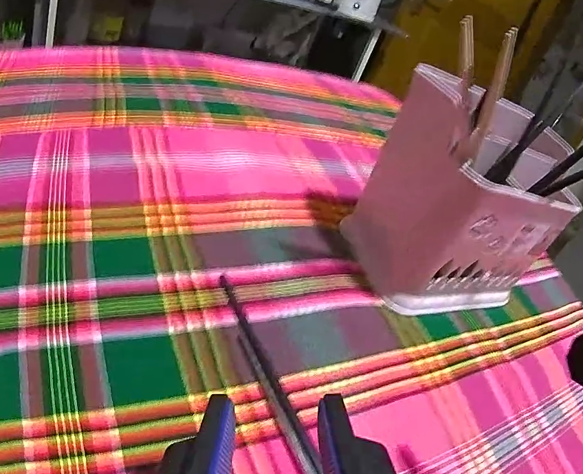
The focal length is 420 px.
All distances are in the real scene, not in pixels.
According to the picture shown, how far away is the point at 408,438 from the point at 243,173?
23.3 centimetres

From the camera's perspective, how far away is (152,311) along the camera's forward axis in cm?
21.6

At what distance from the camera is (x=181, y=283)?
9.32 inches

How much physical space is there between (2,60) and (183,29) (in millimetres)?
1114

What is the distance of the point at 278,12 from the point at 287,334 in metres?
1.520

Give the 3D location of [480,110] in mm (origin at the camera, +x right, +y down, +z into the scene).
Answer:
(102, -71, 206)

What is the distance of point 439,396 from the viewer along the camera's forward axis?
23.6 centimetres

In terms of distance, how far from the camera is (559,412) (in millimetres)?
262

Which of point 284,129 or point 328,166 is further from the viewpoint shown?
point 284,129

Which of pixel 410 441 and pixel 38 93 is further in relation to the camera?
pixel 38 93

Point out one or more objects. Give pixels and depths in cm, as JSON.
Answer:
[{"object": "pink utensil holder", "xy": [463, 223], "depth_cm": 23.8}, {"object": "plaid tablecloth", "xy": [9, 264], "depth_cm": 20.4}, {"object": "single black chopstick", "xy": [256, 347], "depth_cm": 22.1}]

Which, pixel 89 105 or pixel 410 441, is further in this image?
pixel 89 105

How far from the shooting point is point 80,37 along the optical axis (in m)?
1.209

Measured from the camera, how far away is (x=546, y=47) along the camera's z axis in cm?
286.4

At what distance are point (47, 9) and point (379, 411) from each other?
1191 millimetres

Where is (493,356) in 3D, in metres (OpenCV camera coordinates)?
(0.152, 0.084, 0.281)

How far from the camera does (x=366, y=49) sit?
4.444 feet

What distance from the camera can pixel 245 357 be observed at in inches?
8.43
